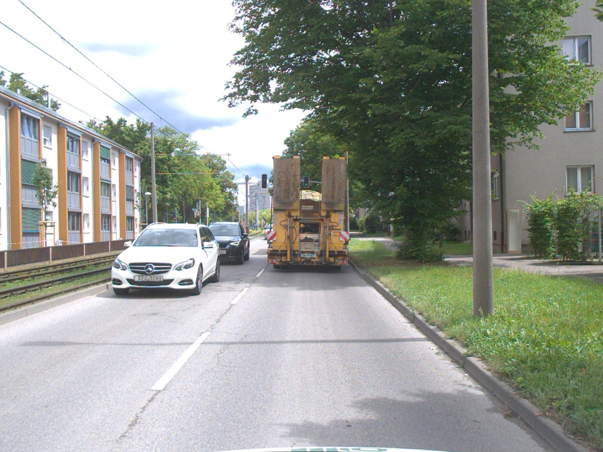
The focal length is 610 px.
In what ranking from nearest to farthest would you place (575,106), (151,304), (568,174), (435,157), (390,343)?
(390,343)
(151,304)
(575,106)
(435,157)
(568,174)

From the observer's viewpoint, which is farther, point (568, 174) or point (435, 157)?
point (568, 174)

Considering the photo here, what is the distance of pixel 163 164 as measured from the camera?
216ft

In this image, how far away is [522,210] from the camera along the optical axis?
82.3ft

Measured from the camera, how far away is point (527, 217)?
2270 centimetres

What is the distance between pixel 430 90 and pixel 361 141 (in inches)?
119

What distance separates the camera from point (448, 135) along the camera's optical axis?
17034mm

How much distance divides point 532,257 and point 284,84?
10.9 metres

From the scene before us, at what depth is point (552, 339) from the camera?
231 inches

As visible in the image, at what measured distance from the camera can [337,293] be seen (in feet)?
44.9

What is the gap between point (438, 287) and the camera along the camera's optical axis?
11.8 metres

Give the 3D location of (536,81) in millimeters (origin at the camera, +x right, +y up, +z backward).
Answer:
(6776, 3980, -17442)

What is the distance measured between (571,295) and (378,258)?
1321 cm

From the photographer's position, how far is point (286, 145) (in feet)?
232

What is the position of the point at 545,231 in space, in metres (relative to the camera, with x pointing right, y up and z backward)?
(8.99, -0.18, -22.31)

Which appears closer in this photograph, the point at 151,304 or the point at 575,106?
the point at 151,304

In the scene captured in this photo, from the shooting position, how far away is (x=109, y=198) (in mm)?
50566

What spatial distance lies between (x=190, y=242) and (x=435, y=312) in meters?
7.56

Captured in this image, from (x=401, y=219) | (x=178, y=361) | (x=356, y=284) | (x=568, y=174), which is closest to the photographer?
(x=178, y=361)

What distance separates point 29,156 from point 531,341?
35.3 metres

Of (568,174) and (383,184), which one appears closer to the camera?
(383,184)

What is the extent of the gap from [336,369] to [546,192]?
71.0 feet

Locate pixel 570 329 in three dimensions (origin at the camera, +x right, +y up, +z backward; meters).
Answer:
(3.16, -1.15, -7.11)
